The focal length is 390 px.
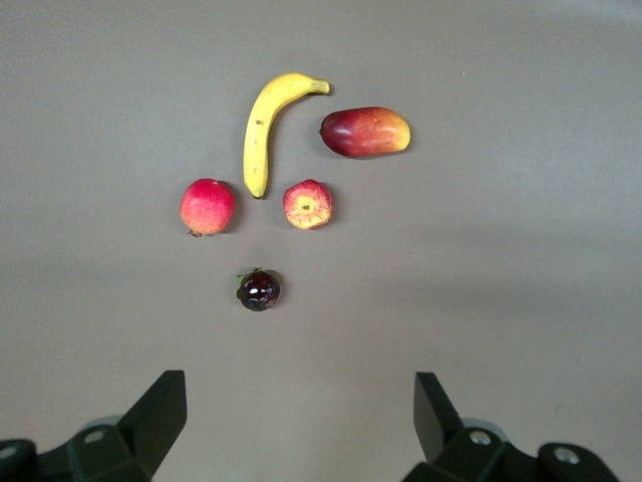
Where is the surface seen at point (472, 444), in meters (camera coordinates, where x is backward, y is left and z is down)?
(-0.102, -0.039, 0.053)

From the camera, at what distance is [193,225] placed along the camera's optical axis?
0.543 meters

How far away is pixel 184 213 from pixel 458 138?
1.321 feet

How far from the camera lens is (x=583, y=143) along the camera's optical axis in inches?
21.28

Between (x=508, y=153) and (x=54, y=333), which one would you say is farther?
(x=54, y=333)

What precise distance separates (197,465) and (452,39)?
791 millimetres

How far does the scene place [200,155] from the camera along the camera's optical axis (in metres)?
0.589

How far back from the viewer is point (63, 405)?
67.5cm

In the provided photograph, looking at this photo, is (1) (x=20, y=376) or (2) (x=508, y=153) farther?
(1) (x=20, y=376)

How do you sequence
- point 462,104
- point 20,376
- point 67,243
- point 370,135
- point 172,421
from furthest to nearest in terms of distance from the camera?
point 20,376
point 67,243
point 462,104
point 370,135
point 172,421

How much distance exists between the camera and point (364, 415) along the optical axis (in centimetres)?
63.2

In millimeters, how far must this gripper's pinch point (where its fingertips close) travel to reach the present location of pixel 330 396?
502

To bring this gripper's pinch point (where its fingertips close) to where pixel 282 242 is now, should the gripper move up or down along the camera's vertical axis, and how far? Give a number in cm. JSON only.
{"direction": "up", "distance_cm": 6.7}

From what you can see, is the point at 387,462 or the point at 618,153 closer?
the point at 618,153

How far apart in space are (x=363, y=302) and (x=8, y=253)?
0.591 m

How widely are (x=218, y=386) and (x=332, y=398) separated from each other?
19.1 centimetres

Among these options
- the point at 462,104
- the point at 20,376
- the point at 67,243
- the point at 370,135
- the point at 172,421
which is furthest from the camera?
the point at 20,376

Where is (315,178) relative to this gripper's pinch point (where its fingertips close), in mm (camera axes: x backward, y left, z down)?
(-417, 3, -162)

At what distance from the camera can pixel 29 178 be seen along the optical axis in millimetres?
617

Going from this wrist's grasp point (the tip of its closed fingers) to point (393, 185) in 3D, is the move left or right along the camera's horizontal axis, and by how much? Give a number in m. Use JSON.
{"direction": "right", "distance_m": 0.113}

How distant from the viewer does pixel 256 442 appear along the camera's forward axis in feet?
2.150

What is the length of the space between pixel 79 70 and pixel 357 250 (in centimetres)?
50.2

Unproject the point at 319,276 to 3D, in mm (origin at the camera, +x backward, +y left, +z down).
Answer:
(-603, 7, 48)

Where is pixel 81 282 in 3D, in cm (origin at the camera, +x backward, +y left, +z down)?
(-63.7, 40.0, 6.2)

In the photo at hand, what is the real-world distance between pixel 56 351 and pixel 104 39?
20.22 inches

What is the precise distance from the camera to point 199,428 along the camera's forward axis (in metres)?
0.661

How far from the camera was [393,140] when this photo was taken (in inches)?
20.47
